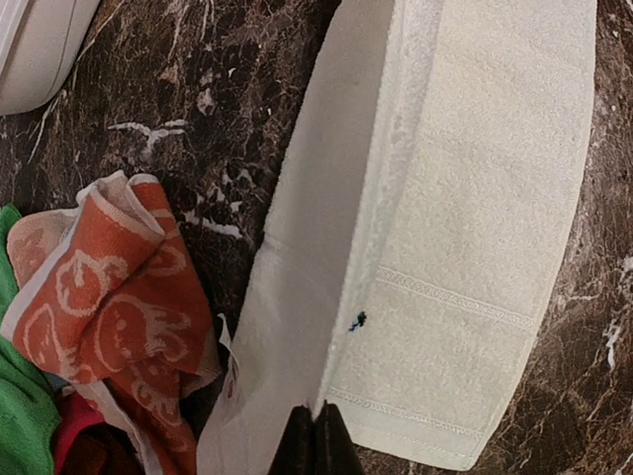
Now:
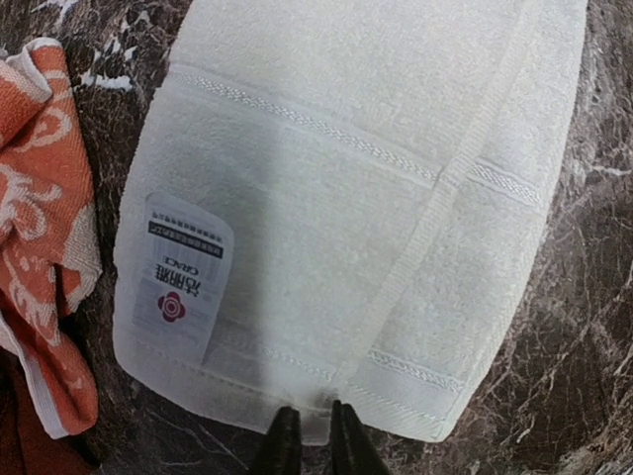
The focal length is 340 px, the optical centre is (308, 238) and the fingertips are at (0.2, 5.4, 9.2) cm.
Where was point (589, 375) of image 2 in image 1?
[568, 422]
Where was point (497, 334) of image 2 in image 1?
[503, 404]
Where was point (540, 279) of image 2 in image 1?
[532, 369]
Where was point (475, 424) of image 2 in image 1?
[491, 457]
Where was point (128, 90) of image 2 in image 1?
[238, 238]
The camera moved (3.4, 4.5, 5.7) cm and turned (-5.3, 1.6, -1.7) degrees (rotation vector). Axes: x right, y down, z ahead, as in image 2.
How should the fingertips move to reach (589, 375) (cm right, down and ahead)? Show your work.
Same point in image 1: (568, 422)
Lens distortion: too large to triangulate
Estimated depth ≈ 9.4 cm
Right of the camera ≈ 11.2 cm
Down from the camera ≈ 5.4 cm
Offset = (right, down, depth) − fingertips = (11.2, 5.4, 9.4) − (0.2, 5.4, 9.2) = (11.0, 0.0, 0.2) cm
Between the fingers? no
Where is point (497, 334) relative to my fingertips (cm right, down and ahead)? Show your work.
Same point in image 1: (503, 404)
Lens distortion: too large to triangulate
Estimated depth ≈ 10.1 cm
Right of the camera ≈ 6.5 cm
Down from the camera ≈ 3.3 cm
Offset = (right, down, depth) − fingertips = (6.5, 3.3, 10.1) − (0.2, 5.4, 9.2) = (6.3, -2.1, 0.9) cm
Between the fingers? no
